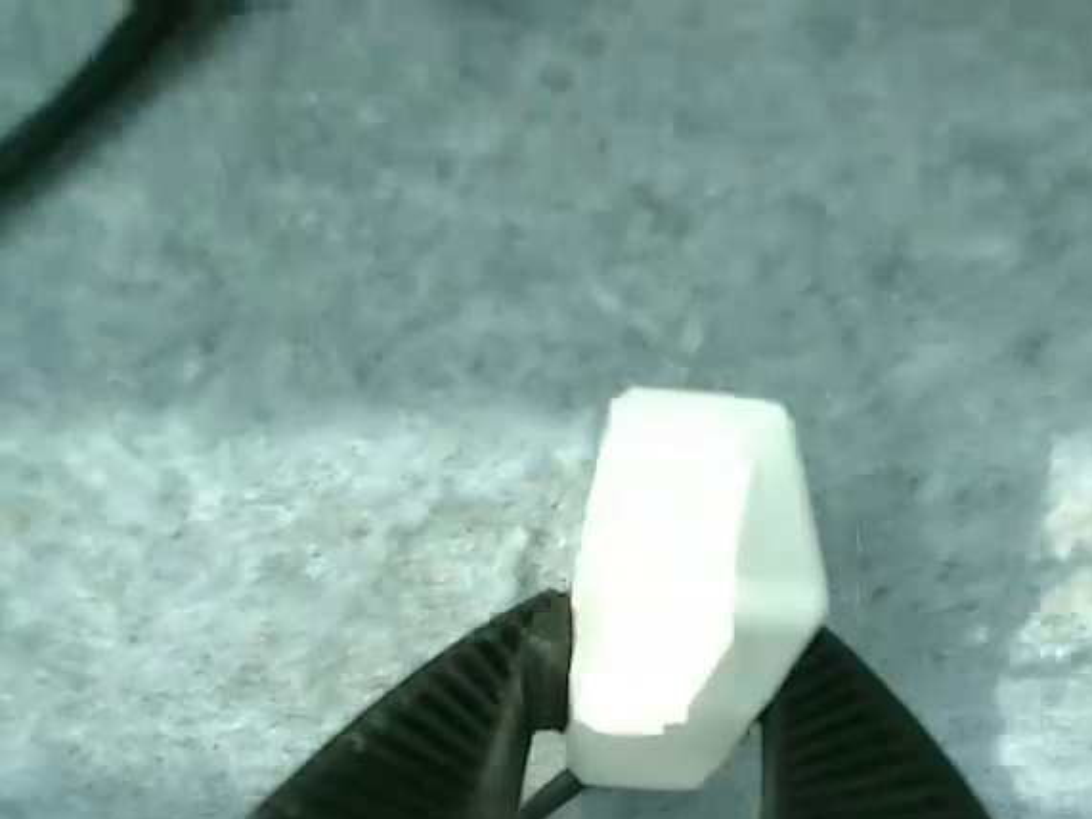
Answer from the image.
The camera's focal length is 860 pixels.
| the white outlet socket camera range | 0.107m. |
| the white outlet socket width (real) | 0.034m. |
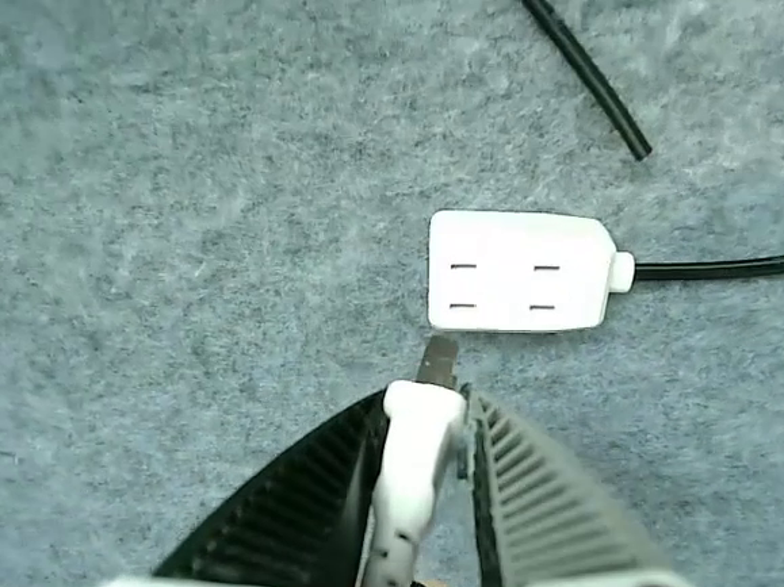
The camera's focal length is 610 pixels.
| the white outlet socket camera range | 0.164m. |
